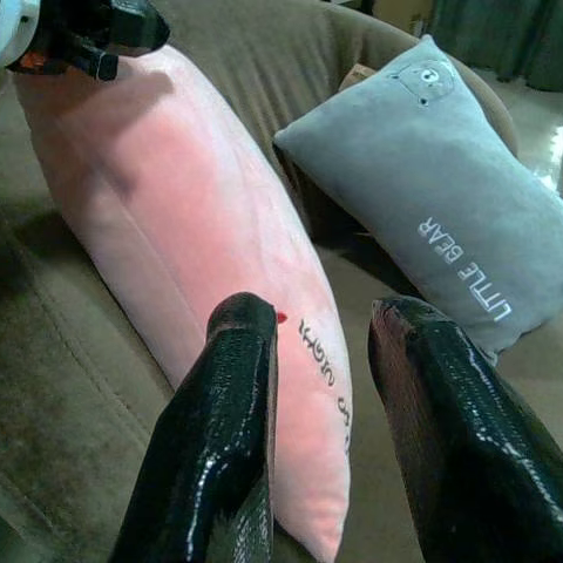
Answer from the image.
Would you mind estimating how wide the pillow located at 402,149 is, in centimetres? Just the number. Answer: 18.9
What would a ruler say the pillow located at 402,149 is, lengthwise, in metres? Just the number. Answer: 0.368
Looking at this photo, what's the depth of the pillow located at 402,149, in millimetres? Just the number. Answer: 575
